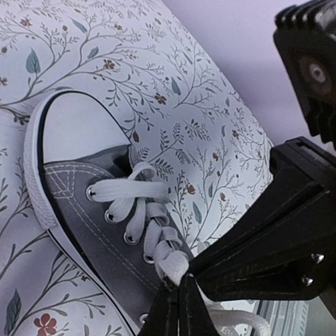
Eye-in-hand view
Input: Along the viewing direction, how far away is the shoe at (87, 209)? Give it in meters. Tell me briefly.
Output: 0.123 m or so.
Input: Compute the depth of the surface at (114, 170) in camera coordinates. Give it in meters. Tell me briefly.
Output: The camera is 0.143 m from the surface at (114, 170).
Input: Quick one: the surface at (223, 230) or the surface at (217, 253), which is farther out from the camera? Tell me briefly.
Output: The surface at (223, 230) is deeper.
